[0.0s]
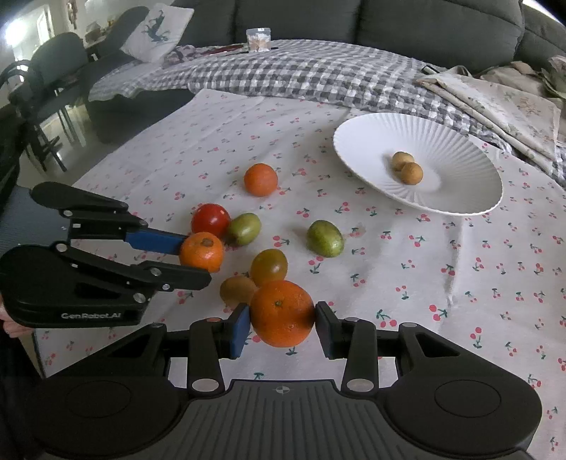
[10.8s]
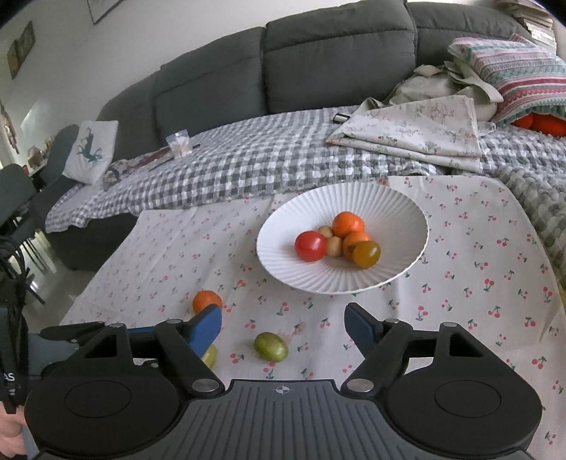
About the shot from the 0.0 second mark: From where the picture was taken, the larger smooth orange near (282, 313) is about thirteen centimetres away.
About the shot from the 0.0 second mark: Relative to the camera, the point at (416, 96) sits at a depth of thirty-eight centimetres.
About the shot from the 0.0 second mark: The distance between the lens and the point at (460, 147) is twenty-nine centimetres.
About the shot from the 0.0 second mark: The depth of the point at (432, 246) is twenty-three centimetres.
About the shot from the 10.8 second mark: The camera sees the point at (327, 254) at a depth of thirty-three centimetres.
